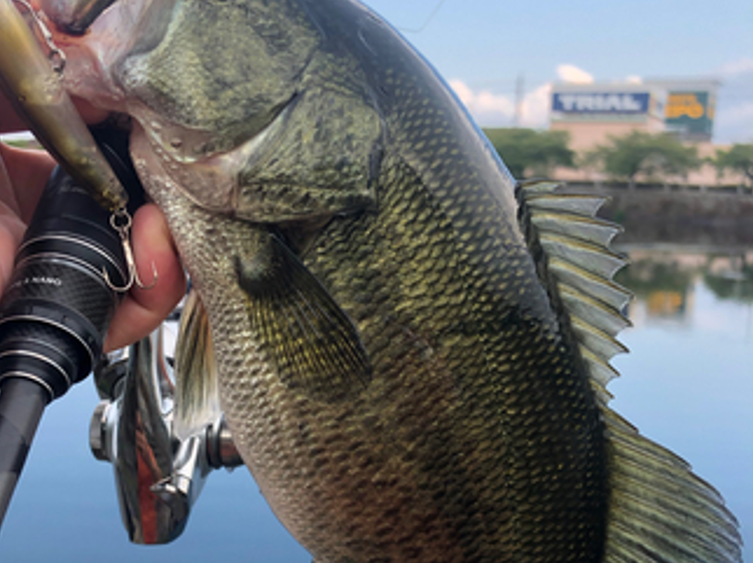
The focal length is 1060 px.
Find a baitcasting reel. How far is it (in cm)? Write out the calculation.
Location: (153, 438)
Edge pixels: (136, 344), (171, 540)
Size in pixels = √((171 − 136)² + (540 − 344)²) = 199 px
Real size ≈ 6.0 cm
Distance from the camera = focal length × real size / size in pixels = 1060 × 6.0 / 199 = 32.0 cm
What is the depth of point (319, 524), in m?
0.219
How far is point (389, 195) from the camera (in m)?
0.213
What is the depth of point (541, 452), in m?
0.218
